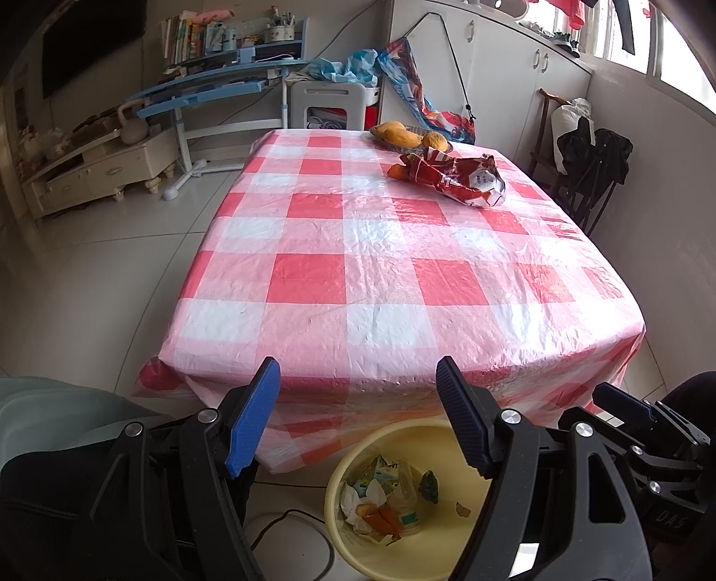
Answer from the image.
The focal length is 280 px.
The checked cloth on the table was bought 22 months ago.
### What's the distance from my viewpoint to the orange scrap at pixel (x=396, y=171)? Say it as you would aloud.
Thirty-two centimetres.

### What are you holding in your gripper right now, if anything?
Nothing

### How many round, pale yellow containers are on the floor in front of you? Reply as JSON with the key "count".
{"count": 1}

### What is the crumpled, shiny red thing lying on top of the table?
A crumpled wrapper

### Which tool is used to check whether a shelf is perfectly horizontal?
A spirit level

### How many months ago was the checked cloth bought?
The checked cloth was bought 22 months ago.

